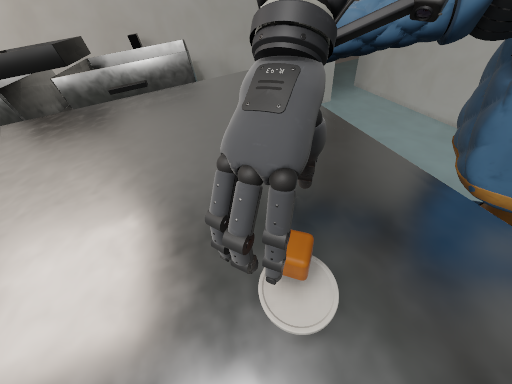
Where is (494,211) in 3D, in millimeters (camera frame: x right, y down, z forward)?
(655, 54, 558)

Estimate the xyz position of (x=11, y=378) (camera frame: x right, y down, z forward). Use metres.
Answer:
(-0.346, 0.264, 0.288)

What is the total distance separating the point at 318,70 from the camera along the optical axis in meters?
0.14

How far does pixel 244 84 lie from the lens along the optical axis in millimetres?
158

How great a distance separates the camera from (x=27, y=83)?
1.51m

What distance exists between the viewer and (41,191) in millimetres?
619

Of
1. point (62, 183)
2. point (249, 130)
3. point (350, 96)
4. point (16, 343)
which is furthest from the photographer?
point (350, 96)

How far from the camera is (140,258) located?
1.322ft

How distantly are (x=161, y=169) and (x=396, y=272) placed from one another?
0.62 metres

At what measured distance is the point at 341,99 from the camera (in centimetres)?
308.8

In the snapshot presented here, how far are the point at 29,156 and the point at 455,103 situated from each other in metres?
3.36

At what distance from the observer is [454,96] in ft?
6.96

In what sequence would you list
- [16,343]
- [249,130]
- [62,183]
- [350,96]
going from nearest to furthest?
[249,130] < [16,343] < [62,183] < [350,96]

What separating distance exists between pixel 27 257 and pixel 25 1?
2.54m

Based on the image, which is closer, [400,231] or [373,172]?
[400,231]

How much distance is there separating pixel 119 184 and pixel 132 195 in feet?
0.28

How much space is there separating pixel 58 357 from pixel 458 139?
2.950 feet

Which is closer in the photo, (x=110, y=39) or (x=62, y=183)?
(x=62, y=183)

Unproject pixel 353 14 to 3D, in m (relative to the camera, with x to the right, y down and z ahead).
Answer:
(0.168, -0.305, 0.350)

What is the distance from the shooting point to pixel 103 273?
0.39 meters

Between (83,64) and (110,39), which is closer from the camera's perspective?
(83,64)

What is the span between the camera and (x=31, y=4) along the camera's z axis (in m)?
1.70

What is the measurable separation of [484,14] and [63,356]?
83.0 centimetres
